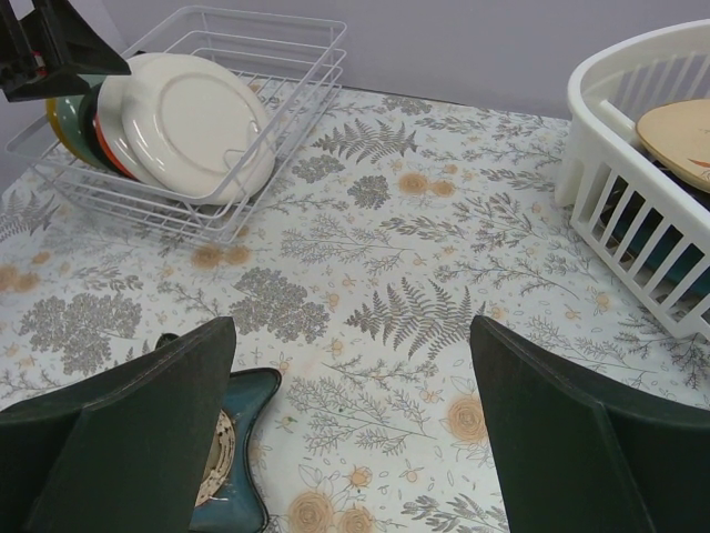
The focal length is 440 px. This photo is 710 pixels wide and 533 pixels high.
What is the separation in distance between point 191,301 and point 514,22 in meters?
0.552

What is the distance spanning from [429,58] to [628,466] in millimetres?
691

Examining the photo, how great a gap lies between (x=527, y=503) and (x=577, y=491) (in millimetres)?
27

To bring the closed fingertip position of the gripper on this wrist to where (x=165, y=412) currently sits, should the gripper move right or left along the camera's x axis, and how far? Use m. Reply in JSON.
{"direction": "left", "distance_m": 0.041}

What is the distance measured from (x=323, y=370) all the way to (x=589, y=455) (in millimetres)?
400

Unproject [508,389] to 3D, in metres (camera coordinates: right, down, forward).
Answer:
(0.040, 0.030, 0.112)

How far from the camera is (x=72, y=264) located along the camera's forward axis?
0.569 m

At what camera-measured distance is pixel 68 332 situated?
1.680ft

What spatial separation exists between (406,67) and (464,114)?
119mm

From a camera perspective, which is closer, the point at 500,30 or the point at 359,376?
the point at 359,376

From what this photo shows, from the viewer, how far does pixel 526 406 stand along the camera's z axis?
0.328ft

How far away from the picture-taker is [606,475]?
0.225ft

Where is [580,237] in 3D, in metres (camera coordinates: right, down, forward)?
(0.271, -0.041, 0.520)

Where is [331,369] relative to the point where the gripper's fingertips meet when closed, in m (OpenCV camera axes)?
(-0.024, 0.084, 0.310)

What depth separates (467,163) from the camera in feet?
1.977

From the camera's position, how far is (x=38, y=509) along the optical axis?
2.45 inches

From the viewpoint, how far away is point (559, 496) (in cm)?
8.5

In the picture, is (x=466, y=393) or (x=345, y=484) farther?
(x=466, y=393)

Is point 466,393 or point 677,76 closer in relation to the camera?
point 466,393

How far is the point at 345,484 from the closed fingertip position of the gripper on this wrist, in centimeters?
30.5

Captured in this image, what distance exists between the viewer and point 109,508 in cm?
7.6

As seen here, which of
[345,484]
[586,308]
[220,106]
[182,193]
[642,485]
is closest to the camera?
[642,485]

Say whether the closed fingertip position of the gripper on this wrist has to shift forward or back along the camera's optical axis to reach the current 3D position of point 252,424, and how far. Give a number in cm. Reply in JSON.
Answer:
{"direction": "forward", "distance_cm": 24.9}

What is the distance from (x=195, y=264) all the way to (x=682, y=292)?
20.66 inches

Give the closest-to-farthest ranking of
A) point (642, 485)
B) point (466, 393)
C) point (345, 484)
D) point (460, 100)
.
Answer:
1. point (642, 485)
2. point (345, 484)
3. point (466, 393)
4. point (460, 100)

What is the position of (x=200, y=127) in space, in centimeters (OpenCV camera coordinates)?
(-19.1, -17.8, 53.4)

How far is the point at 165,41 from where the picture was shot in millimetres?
791
